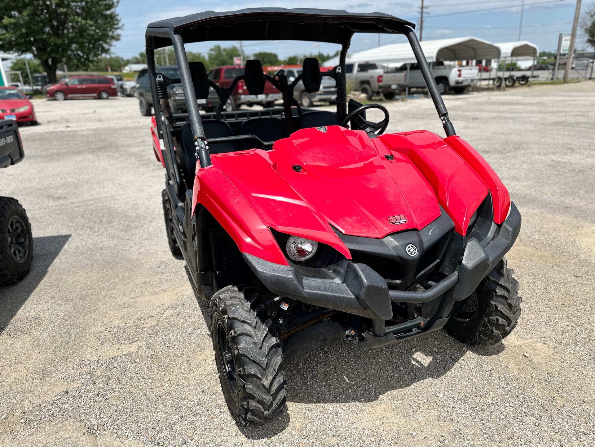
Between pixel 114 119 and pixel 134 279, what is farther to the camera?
pixel 114 119

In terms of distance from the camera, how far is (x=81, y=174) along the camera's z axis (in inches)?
320

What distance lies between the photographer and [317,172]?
93.7 inches

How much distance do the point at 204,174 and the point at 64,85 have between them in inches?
1119

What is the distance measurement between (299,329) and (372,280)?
0.61 metres

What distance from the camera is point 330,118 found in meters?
3.91

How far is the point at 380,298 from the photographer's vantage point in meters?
1.98

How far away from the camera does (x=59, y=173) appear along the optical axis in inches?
327

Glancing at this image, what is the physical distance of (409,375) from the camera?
2727 mm

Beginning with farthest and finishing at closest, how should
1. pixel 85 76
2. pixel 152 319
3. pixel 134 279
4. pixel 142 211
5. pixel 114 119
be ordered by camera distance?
pixel 85 76 > pixel 114 119 > pixel 142 211 > pixel 134 279 > pixel 152 319

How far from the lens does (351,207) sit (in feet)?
7.15

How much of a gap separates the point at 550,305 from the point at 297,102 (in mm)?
2628

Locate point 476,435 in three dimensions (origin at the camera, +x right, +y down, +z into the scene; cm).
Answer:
(89, 105, 225)

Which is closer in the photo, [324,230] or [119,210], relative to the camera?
[324,230]

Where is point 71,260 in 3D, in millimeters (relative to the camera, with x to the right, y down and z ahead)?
(-2265, 367, 4543)

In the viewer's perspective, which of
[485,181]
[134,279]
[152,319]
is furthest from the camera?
[134,279]

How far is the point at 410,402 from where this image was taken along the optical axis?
251 cm

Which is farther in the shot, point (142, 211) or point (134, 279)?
point (142, 211)

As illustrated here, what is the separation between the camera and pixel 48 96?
1068 inches

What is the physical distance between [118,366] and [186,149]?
163 cm

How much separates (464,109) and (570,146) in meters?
7.20

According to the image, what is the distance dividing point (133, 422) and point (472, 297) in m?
2.07

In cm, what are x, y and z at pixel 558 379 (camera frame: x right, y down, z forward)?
(151, 90, 262)
